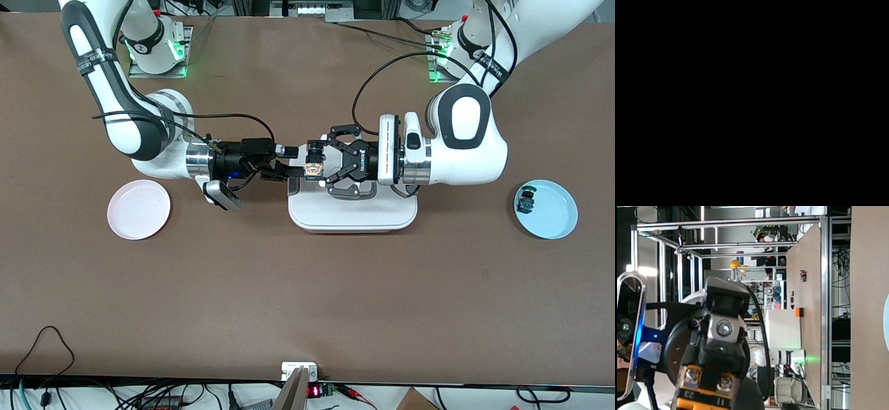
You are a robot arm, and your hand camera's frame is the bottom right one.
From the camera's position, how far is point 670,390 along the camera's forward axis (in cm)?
35.8

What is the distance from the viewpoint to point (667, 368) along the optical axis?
0.298m

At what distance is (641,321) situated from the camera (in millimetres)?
290

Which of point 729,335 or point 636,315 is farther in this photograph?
point 636,315

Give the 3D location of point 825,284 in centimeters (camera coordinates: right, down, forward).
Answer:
(43.1, -14.7, 200.8)

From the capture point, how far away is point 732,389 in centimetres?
15.7

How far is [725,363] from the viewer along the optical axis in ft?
0.510

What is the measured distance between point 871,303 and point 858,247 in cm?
23.7

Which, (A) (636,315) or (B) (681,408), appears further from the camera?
(A) (636,315)

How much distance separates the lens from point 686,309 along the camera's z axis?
31.1 cm

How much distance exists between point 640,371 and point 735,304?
168mm

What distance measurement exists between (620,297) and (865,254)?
101.7cm

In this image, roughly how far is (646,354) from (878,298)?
879 mm

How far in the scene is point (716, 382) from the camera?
0.154 metres

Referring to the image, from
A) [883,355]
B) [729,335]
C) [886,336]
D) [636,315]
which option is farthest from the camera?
[883,355]

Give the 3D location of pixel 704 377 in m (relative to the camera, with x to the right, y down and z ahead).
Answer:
(-0.023, 0.033, 0.153)

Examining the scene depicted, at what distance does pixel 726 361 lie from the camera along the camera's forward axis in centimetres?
15.6

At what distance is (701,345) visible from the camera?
16.6cm

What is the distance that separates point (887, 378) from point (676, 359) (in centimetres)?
83.3

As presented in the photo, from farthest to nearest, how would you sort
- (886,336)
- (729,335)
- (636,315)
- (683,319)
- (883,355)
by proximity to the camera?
(883,355) > (886,336) > (683,319) > (636,315) > (729,335)

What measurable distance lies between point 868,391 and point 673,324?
0.992 metres

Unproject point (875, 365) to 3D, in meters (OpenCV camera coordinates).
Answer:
(0.378, 0.179, 1.079)
